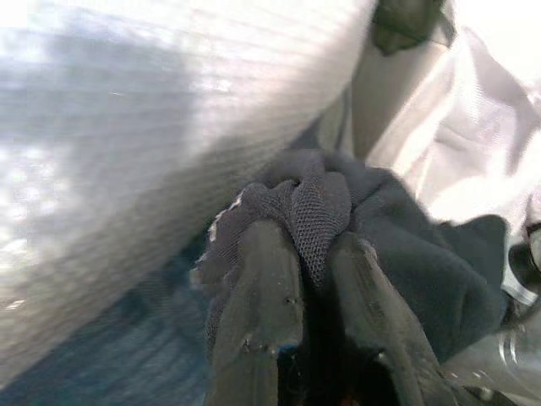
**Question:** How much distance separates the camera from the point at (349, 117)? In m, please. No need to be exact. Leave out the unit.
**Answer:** 0.36

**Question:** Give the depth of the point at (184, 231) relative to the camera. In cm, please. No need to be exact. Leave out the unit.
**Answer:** 21

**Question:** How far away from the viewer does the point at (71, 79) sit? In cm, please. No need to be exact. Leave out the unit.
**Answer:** 10

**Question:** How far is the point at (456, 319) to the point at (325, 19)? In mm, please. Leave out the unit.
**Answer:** 172

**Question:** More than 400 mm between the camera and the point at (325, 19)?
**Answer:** Nope

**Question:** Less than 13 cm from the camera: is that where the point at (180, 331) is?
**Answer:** Nope

